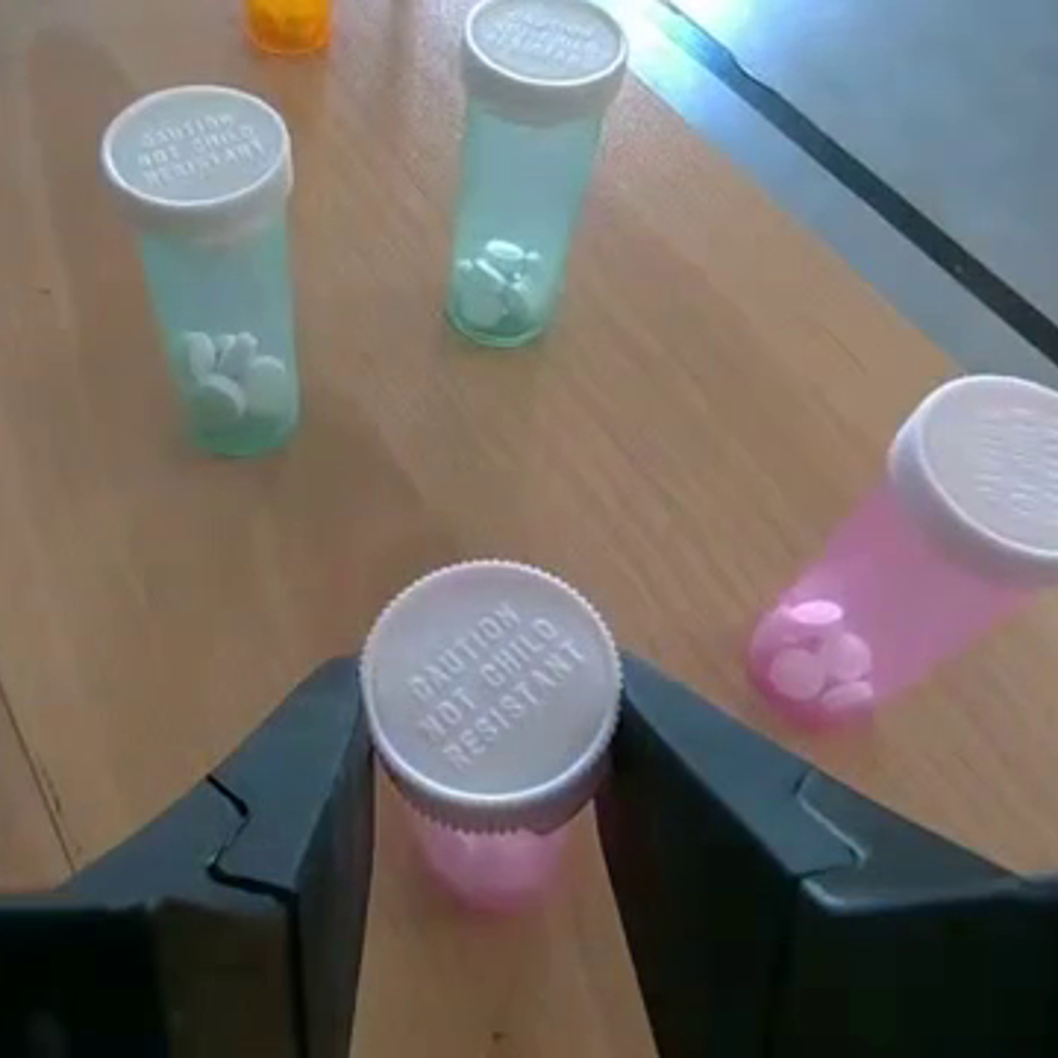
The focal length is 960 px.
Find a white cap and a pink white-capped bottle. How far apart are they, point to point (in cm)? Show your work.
White cap: at (486, 659), depth ≈ 9.4 cm
Pink white-capped bottle: at (1003, 504), depth ≈ 10.8 cm
Difference across the image ≈ 6.2 cm
Depth difference = 10.8 − 9.4 = 1.4 cm
Total distance = √(difference across the image² + depth difference²) = √(6.2² + 1.4²) = 6.4 cm
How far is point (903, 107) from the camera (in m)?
1.772
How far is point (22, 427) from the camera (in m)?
0.181
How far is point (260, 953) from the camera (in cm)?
5.2
